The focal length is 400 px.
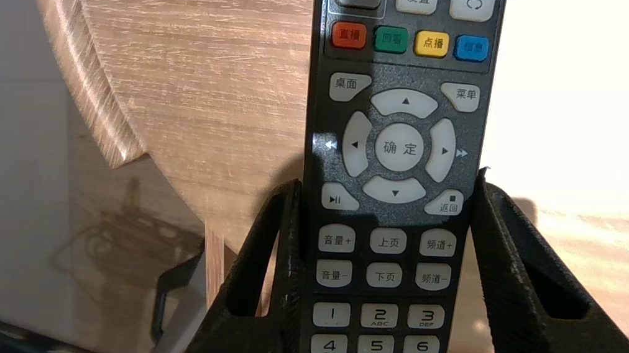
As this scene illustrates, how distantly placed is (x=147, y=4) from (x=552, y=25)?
7.15 inches

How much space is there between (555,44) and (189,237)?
35.21 inches

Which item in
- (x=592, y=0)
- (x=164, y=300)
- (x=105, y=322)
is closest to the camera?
(x=592, y=0)

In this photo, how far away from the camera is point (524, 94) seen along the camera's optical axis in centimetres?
17.1

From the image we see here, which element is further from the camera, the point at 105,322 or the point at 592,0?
the point at 105,322

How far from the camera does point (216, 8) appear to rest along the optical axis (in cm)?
19.1

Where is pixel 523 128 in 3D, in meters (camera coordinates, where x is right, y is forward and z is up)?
(0.093, 0.173, 0.022)

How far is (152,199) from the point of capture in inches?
37.81

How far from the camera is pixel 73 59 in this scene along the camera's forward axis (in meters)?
0.21

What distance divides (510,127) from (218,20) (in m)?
0.14

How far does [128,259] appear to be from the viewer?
1.02 m

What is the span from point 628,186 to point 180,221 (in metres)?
0.91

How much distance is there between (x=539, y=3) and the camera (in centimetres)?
16.2

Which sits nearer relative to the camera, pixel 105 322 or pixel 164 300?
pixel 164 300

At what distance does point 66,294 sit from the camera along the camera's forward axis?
1.07 meters

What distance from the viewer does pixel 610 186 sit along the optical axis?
0.17 meters

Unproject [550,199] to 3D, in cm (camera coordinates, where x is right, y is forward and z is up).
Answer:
(10.8, 17.6, -1.1)

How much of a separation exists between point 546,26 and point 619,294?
0.416 feet

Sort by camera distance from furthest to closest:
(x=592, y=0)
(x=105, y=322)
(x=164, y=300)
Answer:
(x=105, y=322)
(x=164, y=300)
(x=592, y=0)

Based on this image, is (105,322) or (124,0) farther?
(105,322)

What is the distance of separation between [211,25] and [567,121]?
0.17 metres

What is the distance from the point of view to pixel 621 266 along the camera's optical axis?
0.564 ft

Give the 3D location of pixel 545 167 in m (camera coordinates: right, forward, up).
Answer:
(0.104, 0.174, 0.004)
